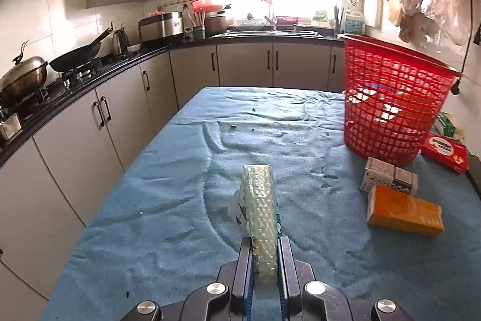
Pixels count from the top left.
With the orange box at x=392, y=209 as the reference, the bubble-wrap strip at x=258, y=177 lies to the left in the picture.
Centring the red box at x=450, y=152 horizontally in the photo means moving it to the left.
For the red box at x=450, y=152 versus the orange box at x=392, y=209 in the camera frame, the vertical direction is up.
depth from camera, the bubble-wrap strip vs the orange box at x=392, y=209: closer
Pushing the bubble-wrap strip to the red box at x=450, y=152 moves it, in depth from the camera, farther
